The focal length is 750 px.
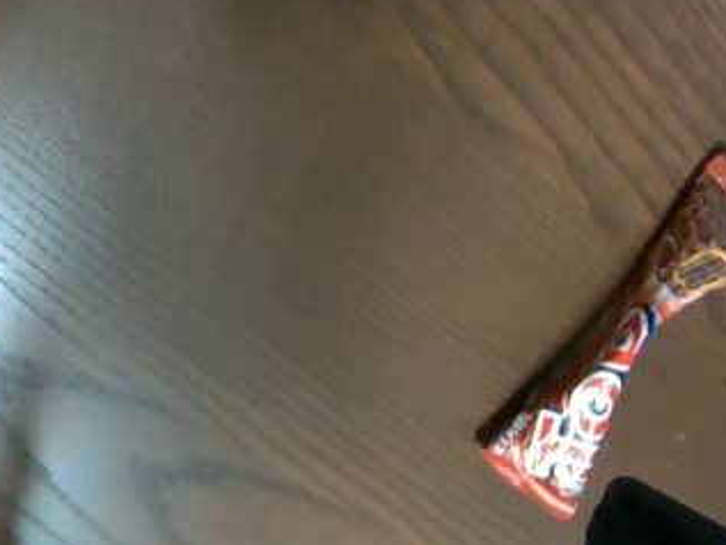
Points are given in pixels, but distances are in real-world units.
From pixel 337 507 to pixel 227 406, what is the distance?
3.21 inches

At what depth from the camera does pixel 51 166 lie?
28.1 centimetres

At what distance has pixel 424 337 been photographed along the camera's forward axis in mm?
357

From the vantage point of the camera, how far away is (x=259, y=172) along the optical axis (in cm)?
30.8

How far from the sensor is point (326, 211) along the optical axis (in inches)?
12.68

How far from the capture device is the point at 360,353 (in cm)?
34.9

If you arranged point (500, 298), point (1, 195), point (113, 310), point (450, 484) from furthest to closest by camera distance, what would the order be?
point (450, 484)
point (500, 298)
point (113, 310)
point (1, 195)

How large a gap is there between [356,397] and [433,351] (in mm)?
42

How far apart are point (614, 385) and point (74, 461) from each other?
24.7cm

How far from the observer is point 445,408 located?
1.221 feet

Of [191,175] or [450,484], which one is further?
[450,484]

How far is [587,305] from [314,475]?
153mm

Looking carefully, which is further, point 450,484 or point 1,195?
point 450,484

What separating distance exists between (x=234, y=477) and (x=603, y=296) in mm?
195

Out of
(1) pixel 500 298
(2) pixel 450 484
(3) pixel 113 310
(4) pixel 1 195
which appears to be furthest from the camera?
(2) pixel 450 484

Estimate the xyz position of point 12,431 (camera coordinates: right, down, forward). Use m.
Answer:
(-0.156, 0.071, 0.311)

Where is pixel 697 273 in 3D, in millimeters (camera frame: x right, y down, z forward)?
(145, 0, 360)

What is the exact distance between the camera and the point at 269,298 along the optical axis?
1.074 ft

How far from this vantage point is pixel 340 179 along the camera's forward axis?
319mm

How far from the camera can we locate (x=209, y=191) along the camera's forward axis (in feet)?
1.00

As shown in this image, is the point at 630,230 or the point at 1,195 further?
the point at 630,230

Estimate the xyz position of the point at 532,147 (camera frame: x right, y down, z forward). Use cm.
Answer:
(7.2, -5.5, 34.1)

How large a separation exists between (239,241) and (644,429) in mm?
236
